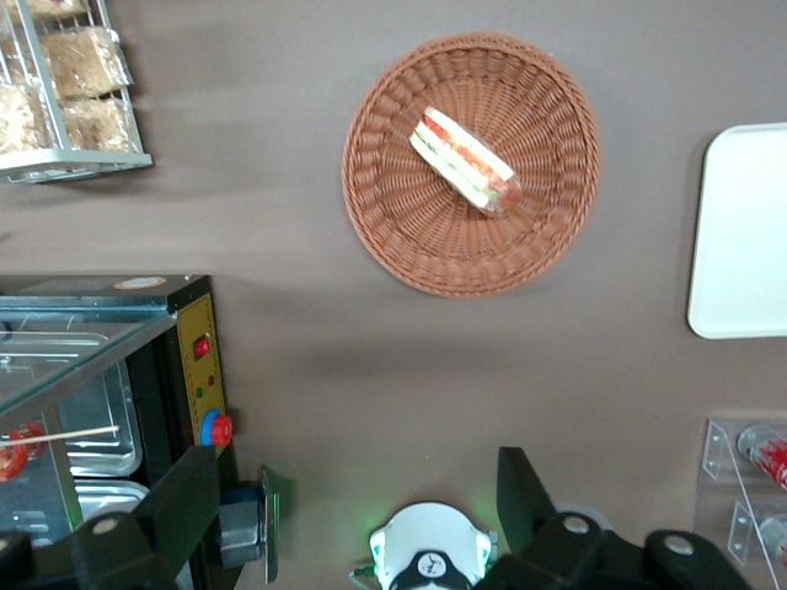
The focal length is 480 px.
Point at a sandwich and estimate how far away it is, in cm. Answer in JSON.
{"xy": [464, 159], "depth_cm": 50.2}
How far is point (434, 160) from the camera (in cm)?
53.0
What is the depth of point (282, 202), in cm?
62.5
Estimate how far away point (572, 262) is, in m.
0.626
